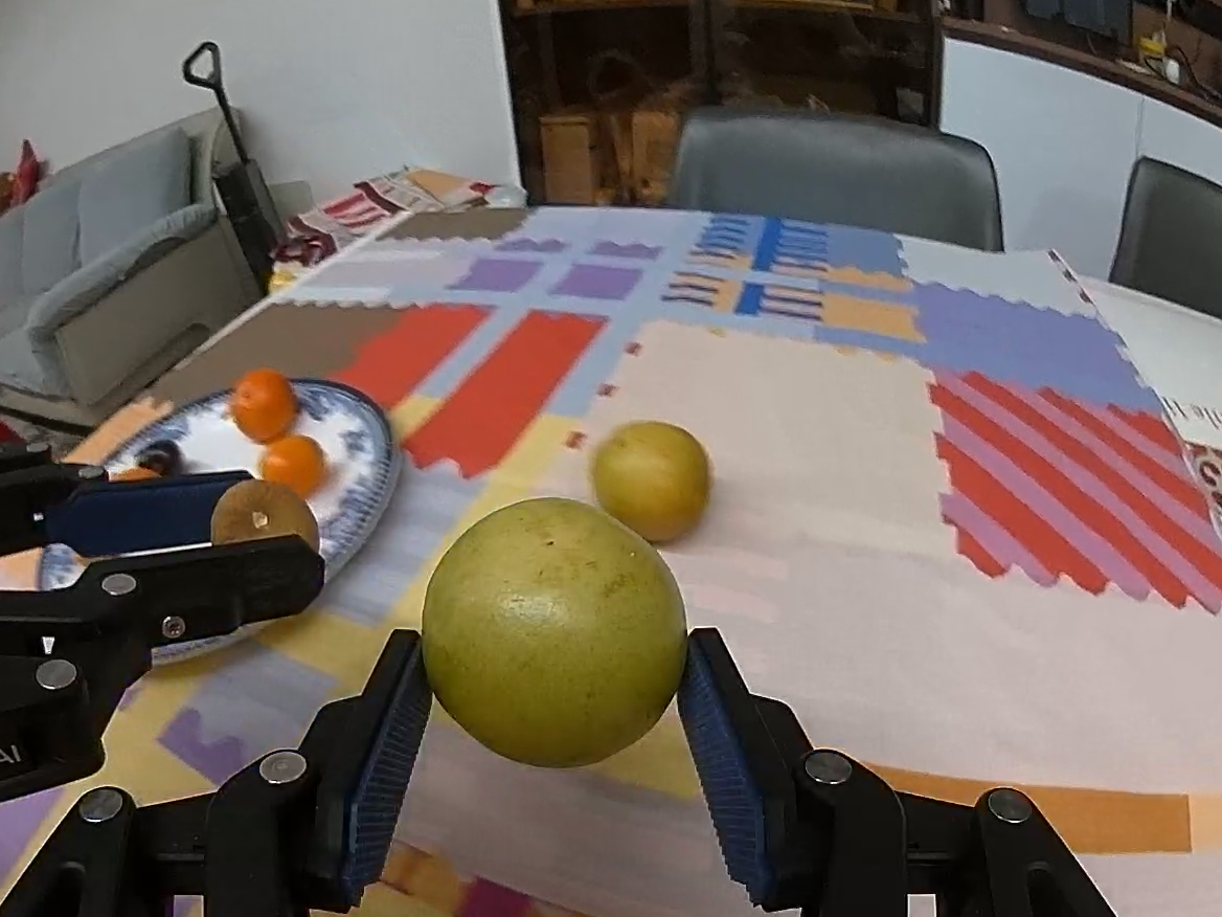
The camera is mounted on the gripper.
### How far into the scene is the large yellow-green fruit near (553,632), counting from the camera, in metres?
0.093

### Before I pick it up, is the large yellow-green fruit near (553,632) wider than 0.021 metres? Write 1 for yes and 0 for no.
1

